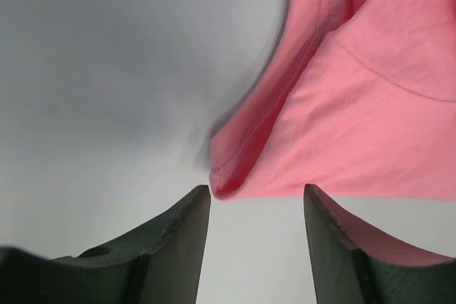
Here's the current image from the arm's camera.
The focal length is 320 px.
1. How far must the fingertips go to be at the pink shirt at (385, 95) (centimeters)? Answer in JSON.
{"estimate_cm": 10}
